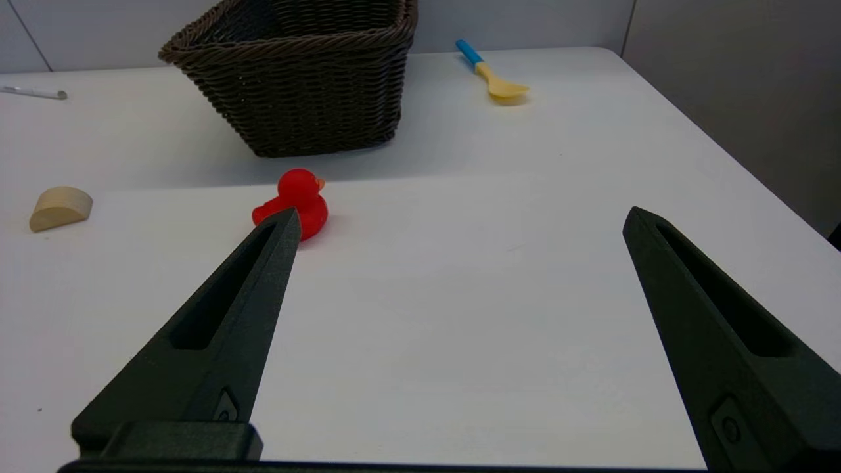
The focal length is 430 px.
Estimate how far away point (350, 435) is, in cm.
18.2
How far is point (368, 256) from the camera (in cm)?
27.1
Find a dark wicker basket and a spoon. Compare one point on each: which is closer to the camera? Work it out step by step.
Dark wicker basket: pixel (296, 86), depth: about 32.1 cm
Spoon: pixel (506, 89), depth: about 46.4 cm
Comparison: 32.1 < 46.4
Closer: dark wicker basket
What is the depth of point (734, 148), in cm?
65.7
